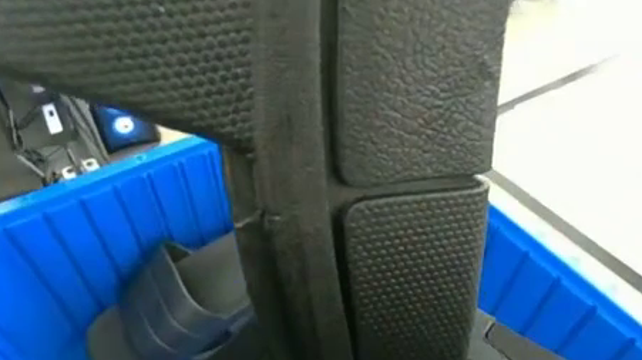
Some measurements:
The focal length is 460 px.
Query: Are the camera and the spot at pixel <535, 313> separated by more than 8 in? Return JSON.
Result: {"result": true}
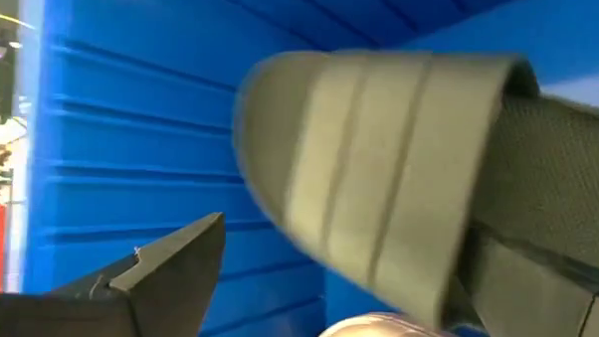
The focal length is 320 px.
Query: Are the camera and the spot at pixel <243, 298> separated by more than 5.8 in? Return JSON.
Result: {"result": true}
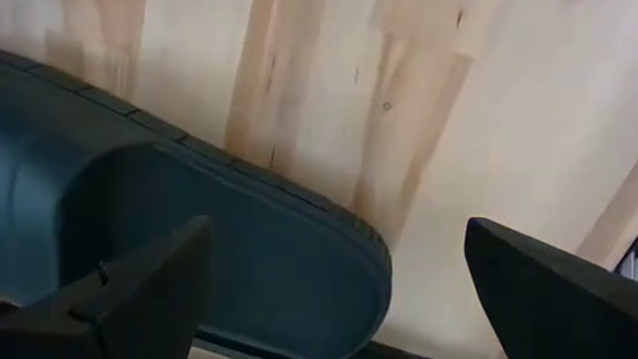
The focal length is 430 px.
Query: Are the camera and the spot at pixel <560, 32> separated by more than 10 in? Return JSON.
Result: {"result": false}
